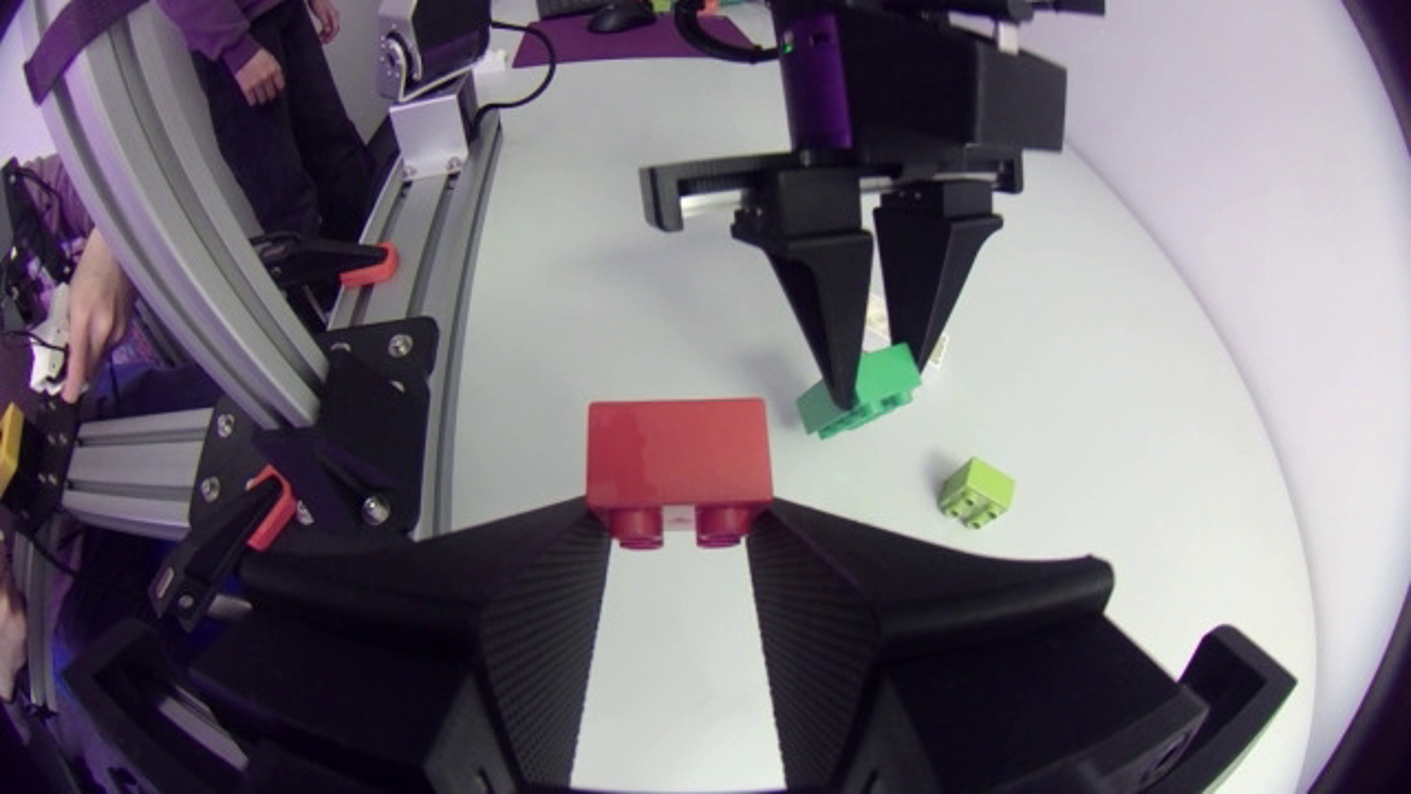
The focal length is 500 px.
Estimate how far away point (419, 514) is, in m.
0.190
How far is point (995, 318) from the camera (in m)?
0.339
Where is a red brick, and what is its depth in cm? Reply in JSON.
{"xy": [677, 468], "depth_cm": 8.8}
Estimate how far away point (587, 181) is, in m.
0.395
